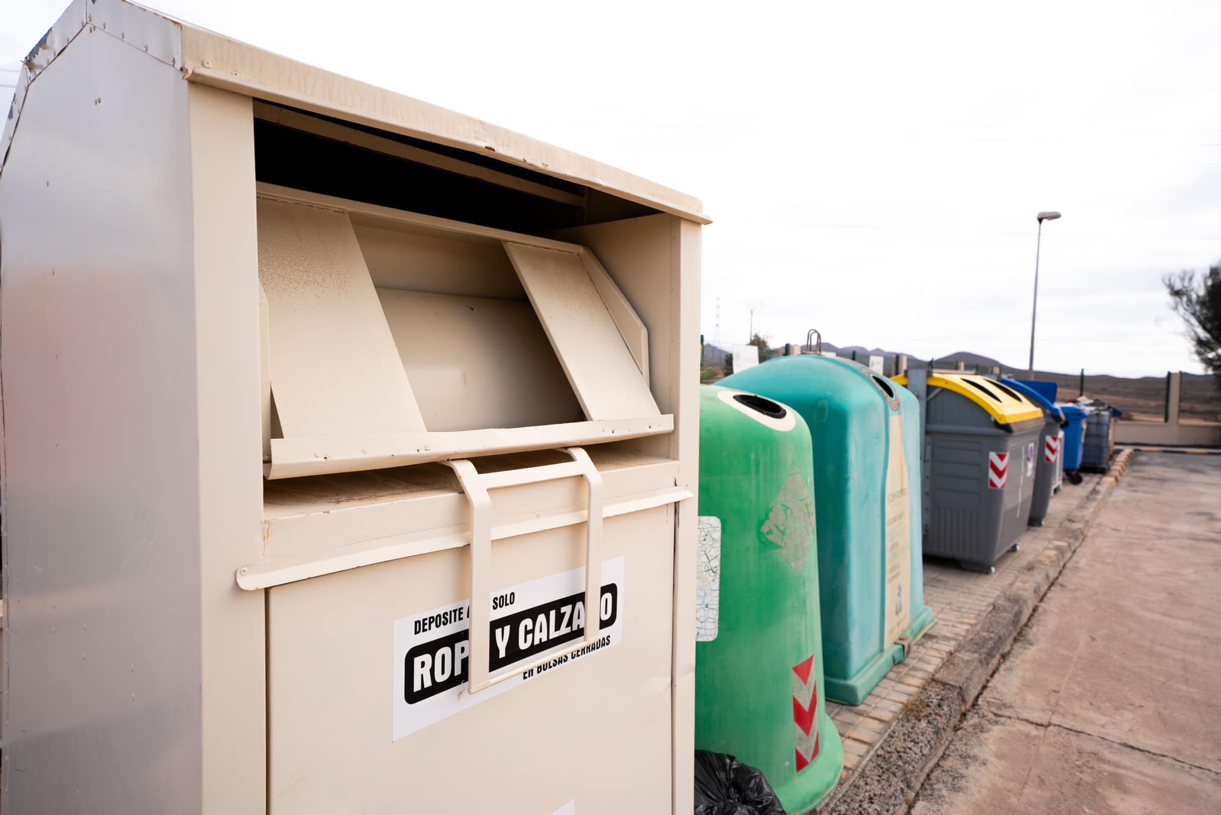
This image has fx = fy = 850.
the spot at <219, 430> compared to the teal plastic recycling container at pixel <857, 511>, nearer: the spot at <219, 430>
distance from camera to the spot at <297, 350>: 2.16 m
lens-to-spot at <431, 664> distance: 2.20 m
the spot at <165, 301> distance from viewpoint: 1.97 m
